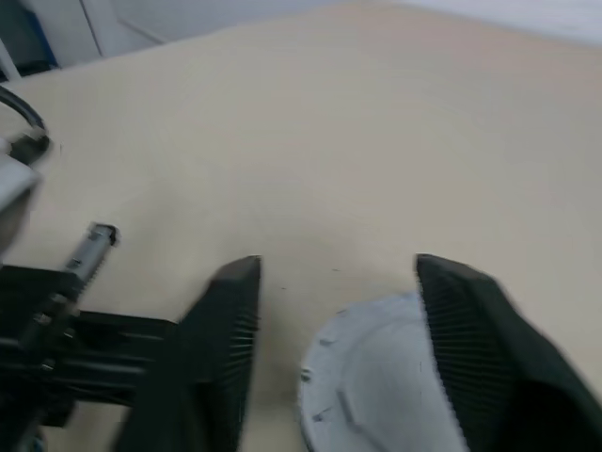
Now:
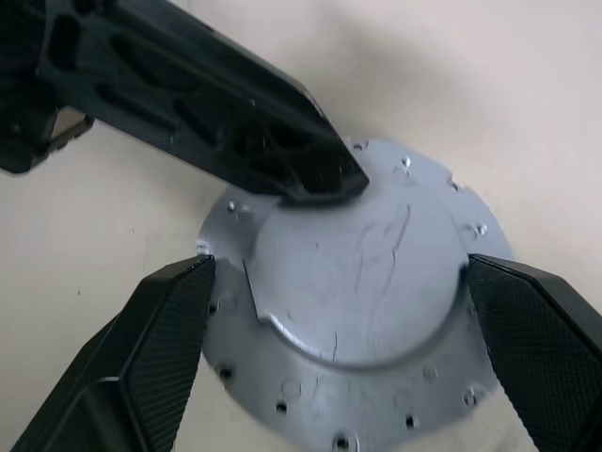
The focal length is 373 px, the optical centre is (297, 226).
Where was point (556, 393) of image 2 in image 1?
on the gripper
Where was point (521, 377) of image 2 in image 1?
on the gripper
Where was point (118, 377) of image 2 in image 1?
on the gripper
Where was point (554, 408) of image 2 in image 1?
on the gripper
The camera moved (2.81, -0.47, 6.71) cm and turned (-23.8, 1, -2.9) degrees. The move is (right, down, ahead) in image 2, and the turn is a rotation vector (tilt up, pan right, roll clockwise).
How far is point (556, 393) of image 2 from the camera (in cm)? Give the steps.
Same point in image 1: it moves with the camera, so can't triangulate
Depth by eye ≈ 6.4 cm
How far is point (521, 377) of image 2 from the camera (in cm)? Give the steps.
Same point in image 1: it moves with the camera, so can't triangulate
Depth by eye ≈ 7.3 cm
